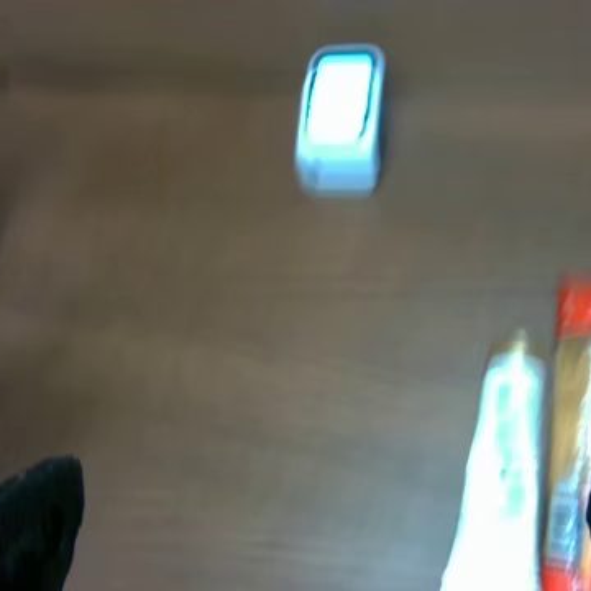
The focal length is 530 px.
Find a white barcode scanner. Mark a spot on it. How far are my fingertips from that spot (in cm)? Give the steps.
Where the fingertips would meet: pixel (335, 489), depth ≈ 9.5 cm
White barcode scanner: pixel (339, 117), depth ≈ 59.1 cm
Forward = object depth − fingertip depth = 59.1 − 9.5 = 49.6 cm
Right of the fingertips ≈ 0.3 cm
Down from the fingertips ≈ -23.0 cm
Total distance = √(forward² + right² + down²) = √(49.6² + 0.3² + (-23.0)²) = 54.7 cm
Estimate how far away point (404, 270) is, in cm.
56.5
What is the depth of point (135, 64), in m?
0.799
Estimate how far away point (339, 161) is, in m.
0.599
